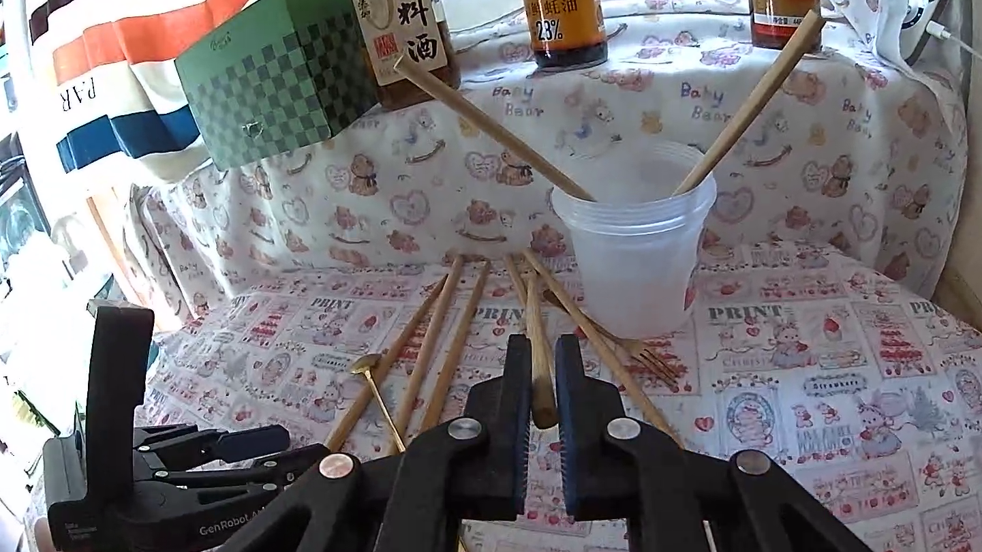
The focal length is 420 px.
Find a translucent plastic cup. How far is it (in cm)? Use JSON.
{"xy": [634, 238], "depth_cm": 21.5}
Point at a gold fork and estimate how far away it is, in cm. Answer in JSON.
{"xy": [638, 349], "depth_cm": 25.6}
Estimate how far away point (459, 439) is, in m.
0.072
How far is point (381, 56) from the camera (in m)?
0.287
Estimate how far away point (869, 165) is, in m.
0.250
